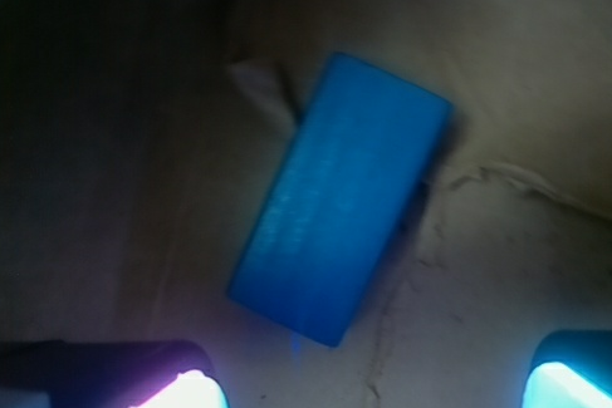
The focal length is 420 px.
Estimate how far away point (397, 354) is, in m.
0.114
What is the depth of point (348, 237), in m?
0.097
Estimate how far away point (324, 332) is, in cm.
9.7
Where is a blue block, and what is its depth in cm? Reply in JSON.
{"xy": [373, 127], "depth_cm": 9.7}
